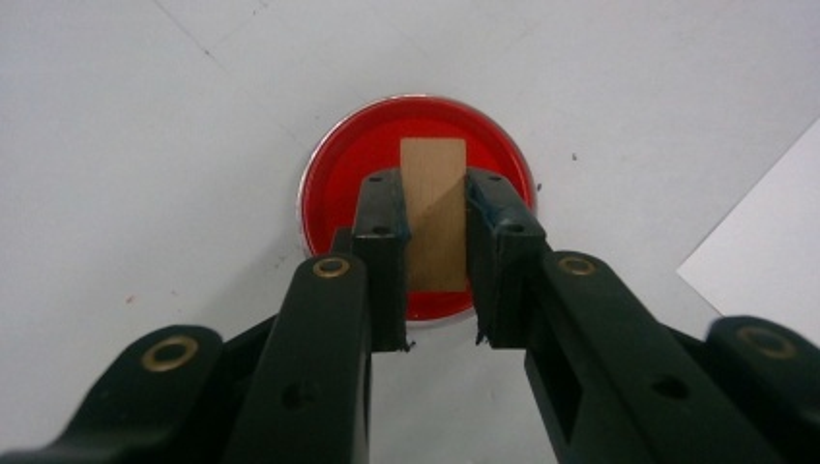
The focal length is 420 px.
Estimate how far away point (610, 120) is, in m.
0.158
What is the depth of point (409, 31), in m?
0.164
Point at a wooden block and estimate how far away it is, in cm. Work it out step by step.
Pixel: (434, 157)
Edge pixels: (433, 140), (433, 290)
Size in the image = 290 - 140 = 150 px
True size ≈ 3.7 cm
Depth = focal length · true size / size in the image = 420 · 3.7 / 150 = 10.4 cm
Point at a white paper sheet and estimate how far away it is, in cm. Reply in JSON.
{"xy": [749, 269], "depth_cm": 14.8}
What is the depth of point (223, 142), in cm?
15.7
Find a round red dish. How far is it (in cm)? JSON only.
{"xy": [356, 151], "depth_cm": 14.3}
